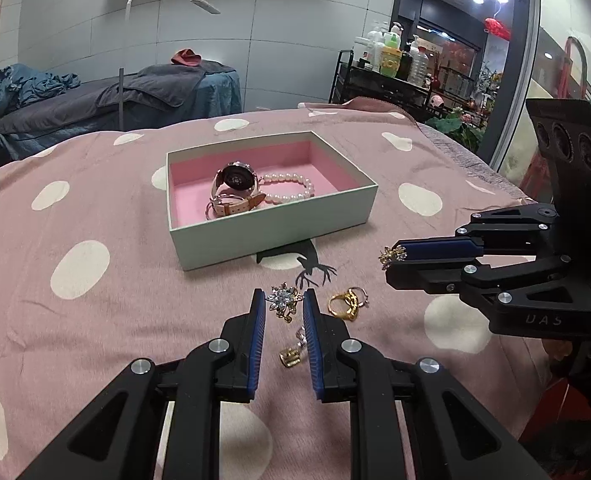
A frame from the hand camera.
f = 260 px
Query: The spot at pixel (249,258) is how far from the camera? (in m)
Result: From the lens, the spot at pixel (249,258) is about 0.23m away.
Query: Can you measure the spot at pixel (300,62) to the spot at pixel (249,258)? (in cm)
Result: distance from the spot at pixel (300,62) to the spot at pixel (249,258) is roughly 137cm
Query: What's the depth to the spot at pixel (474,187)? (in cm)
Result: The spot at pixel (474,187) sits 39cm from the camera.
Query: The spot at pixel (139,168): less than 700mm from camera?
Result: yes
